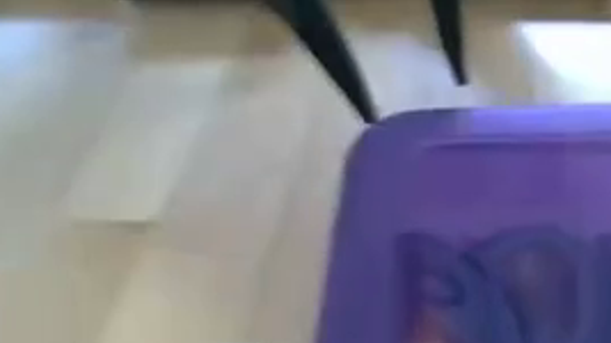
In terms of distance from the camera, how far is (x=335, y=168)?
0.314 m

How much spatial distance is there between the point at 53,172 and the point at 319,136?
0.114 m

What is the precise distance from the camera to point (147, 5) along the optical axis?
0.443m

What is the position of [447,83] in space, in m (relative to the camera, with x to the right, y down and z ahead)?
(0.068, -0.041, 0.352)

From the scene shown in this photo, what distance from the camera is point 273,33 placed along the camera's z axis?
0.405 meters

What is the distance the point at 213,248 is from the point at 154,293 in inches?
1.11

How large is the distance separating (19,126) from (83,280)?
0.112 metres

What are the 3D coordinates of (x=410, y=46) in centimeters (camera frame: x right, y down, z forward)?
(5.4, -6.2, 38.0)

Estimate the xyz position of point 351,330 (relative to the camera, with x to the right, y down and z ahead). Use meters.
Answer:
(0.015, 0.052, 0.239)

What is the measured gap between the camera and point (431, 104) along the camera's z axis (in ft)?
1.115

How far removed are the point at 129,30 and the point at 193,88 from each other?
7.2cm

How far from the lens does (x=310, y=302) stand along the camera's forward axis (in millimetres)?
260

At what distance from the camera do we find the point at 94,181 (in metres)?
0.327

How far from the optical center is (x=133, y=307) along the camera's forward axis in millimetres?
269

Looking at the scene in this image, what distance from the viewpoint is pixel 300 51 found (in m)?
0.388

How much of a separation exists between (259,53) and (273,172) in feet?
0.315

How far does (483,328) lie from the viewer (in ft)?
0.744
